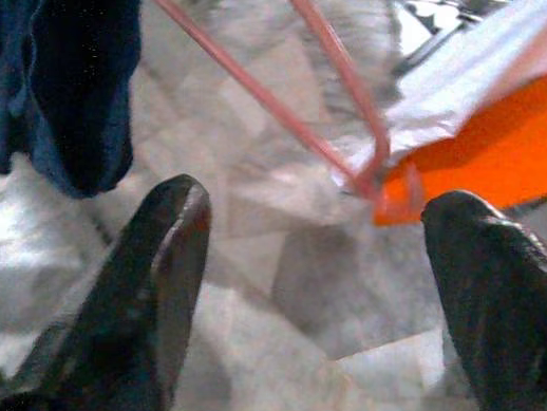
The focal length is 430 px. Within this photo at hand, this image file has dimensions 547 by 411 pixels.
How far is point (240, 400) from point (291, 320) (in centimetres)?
18.2

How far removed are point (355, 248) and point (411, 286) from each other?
16.6cm

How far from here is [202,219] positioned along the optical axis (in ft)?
0.304

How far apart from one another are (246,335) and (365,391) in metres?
0.276

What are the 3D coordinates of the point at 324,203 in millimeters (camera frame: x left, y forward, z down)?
(-123, 1031, -5)

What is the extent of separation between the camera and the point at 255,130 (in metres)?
1.037

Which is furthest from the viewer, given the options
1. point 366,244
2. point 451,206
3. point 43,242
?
point 366,244

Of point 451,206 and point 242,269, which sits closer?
point 451,206

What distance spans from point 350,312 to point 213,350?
309 mm

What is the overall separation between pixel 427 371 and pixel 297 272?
0.365 meters

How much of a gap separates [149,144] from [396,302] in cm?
65.8

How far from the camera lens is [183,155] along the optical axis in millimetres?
936

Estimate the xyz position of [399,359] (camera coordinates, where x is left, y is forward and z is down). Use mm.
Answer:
(-276, 935, 337)

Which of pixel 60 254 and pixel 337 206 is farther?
pixel 337 206

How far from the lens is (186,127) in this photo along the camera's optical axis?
96.7 cm

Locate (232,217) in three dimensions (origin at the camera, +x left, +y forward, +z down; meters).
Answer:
(0.088, 0.931, 0.025)

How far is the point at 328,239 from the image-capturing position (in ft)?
3.266

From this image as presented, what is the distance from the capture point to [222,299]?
859mm

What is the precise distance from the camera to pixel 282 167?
3.366 ft

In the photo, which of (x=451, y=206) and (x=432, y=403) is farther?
(x=432, y=403)

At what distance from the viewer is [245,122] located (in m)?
1.036

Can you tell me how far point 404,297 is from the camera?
1005mm

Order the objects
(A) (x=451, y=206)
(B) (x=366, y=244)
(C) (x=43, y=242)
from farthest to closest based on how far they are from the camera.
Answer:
(B) (x=366, y=244), (C) (x=43, y=242), (A) (x=451, y=206)
